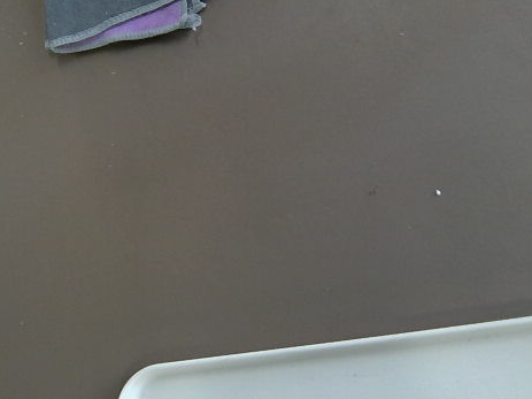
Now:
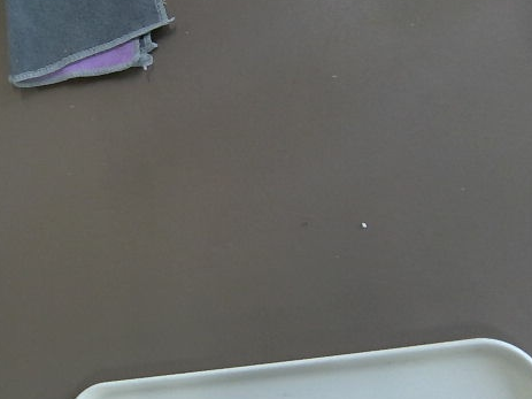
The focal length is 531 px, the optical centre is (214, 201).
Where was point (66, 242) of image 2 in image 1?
[111, 216]
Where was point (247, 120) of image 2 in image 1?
[307, 82]
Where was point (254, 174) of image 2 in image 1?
[316, 140]
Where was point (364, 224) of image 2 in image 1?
[439, 191]
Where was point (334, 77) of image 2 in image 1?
[403, 34]
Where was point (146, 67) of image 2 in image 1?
[195, 28]
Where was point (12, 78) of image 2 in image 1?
[48, 43]
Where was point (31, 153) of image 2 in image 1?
[71, 123]
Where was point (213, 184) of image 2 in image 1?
[270, 152]
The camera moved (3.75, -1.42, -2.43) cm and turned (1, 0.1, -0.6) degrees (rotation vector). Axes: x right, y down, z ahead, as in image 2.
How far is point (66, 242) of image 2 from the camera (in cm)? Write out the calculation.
In image 1: (111, 216)
Lens distortion: small
Without the rotation = (111, 216) rotated by (-1, -0.1, 0.6) degrees = (110, 224)
Disparity in x = 110 - 66 = 44 px
Pixels from centre = 110 - 214 = -104 px
Depth = (focal length * move right - pixels from centre * move ahead) / disparity = (531 * 3.75 - (-104) * (-2.43)) / 44 = (1991.25 - 252.72) / 44 = 1738.53 / 44 = 39.5 cm
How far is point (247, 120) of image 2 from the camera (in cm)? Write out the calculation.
In image 1: (307, 82)
Lens distortion: small
Without the rotation = (307, 82) rotated by (-1, -0.1, 0.6) degrees = (307, 93)
Disparity in x = 307 - 247 = 60 px
Pixels from centre = 307 - 214 = 93 px
Depth = (focal length * move right - pixels from centre * move ahead) / disparity = (531 * 3.75 - 93 * (-2.43)) / 60 = (1991.25 - (-225.99)) / 60 = 2217.24 / 60 = 37.0 cm
